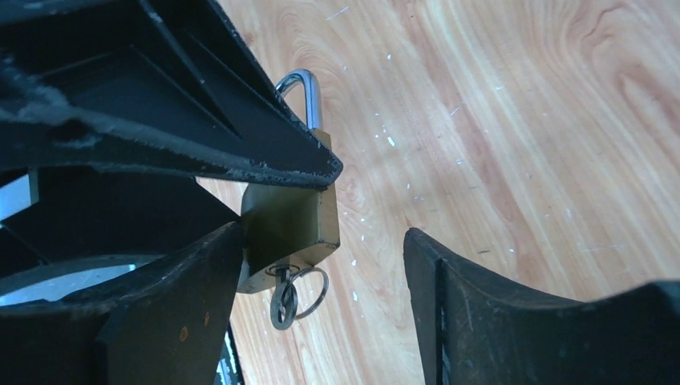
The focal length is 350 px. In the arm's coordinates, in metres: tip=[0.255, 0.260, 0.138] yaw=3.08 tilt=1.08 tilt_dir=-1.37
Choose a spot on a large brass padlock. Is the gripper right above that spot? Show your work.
Large brass padlock: pixel (289, 214)
Going straight down, the gripper lands at: (322, 232)
Error right in the picture ≈ -0.001 m
Error up in the picture ≈ 0.006 m
Picture right, in the arm's axes = (cos(yaw), sin(yaw)) = (cos(3.08), sin(3.08)) = (-0.998, 0.062)
Picture up, in the arm's axes = (-sin(yaw), cos(yaw)) = (-0.062, -0.998)
Move = error right × picture right + error up × picture up = -0.001 × (-0.998, 0.062) + 0.006 × (-0.062, -0.998) = (0.001, -0.006) m
Target = tip + move = (0.255, 0.260) + (0.001, -0.006) = (0.256, 0.254) m
Distance to move = √(0.001² + (-0.006)²) = 0.006 m
Lined up (within 0.02 m)? 0.006 < 0.02, so yes
